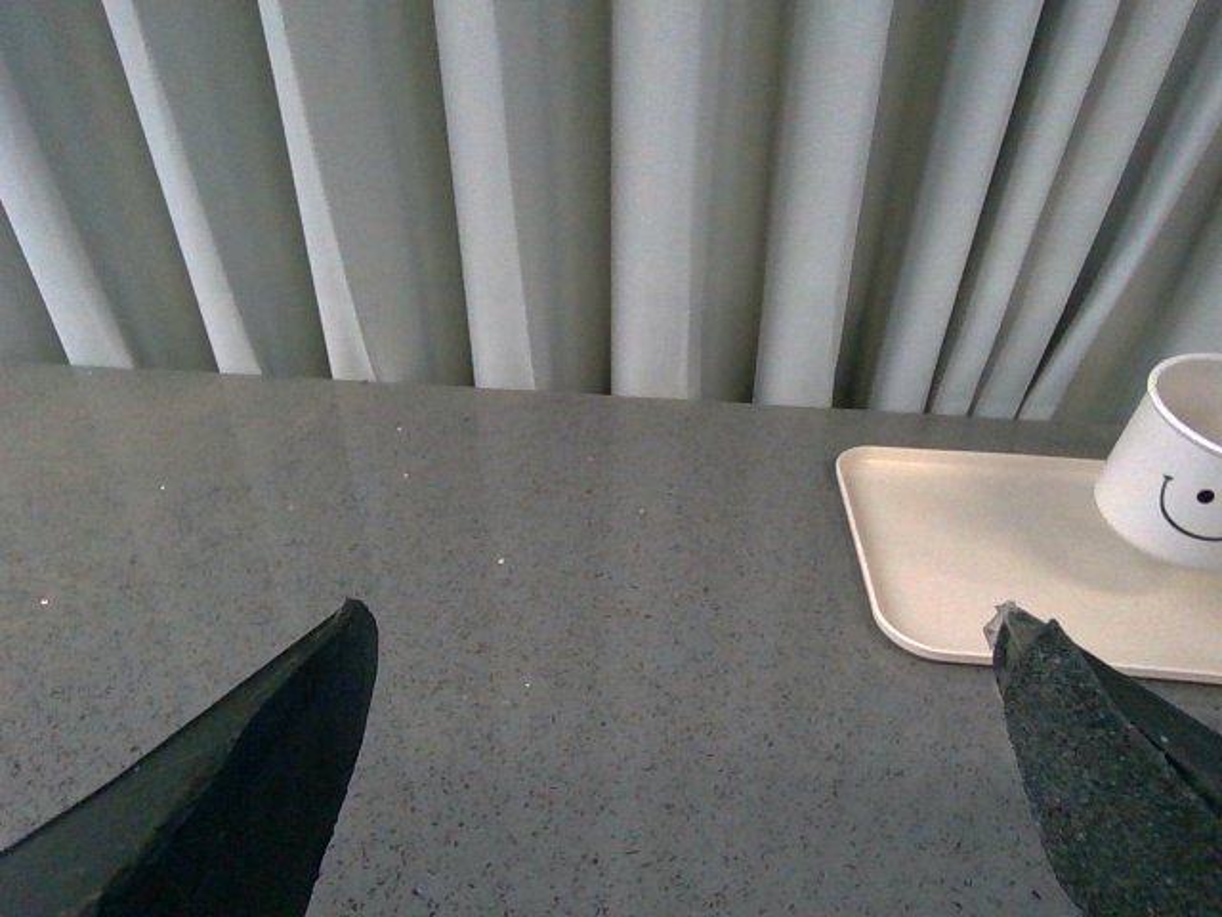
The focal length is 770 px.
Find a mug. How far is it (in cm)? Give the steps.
Pixel: (1159, 482)
Endpoints: (1158, 365), (1158, 556)
Size in pixels = 556 - 365 = 191 px
Physical size ≈ 10.2 cm
Depth = focal length * physical size / size in pixels = 770 * 10.2 / 191 = 41.1 cm
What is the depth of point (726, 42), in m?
0.536
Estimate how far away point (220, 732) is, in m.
0.073
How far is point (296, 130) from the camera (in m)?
0.565
